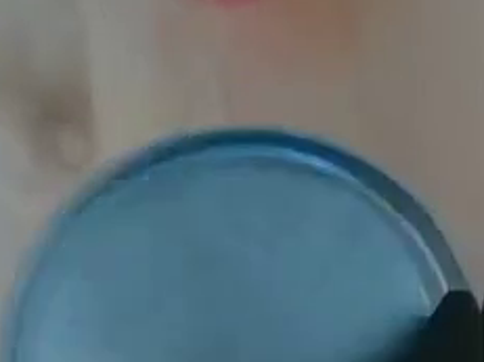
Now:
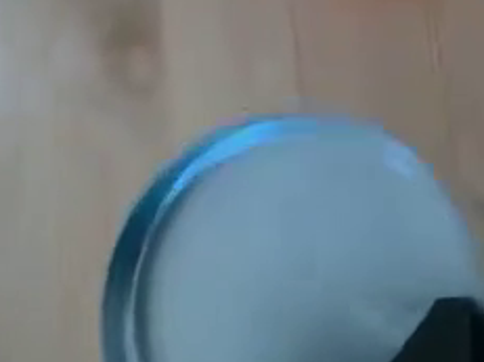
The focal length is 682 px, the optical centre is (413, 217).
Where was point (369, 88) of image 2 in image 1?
hidden
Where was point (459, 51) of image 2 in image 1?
[387, 92]
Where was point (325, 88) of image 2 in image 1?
hidden
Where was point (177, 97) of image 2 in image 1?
hidden
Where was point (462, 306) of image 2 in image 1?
on the gripper
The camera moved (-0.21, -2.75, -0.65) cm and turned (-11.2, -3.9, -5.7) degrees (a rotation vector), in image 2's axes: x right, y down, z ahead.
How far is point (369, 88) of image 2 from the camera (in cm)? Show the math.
Same point in image 1: hidden, so can't triangulate
Depth ≈ 20.4 cm
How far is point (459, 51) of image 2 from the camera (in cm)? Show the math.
Same point in image 1: (387, 92)
Lens distortion: small
With the camera's turn undone = (387, 92) rotated by (11.2, 3.9, 5.7) degrees = (454, -52)
Disparity in y = -52 - 51 = -103 px
Pixels from centre = -52 - 217 = -269 px
Depth = (focal length · move down - pixels from centre · move ahead) / disparity = (682 · (-2.75) - (-269) · (-0.65)) / (-103) = (-1875.5 - 174.85) / (-103) = -2050.35 / (-103) = 19.9 cm
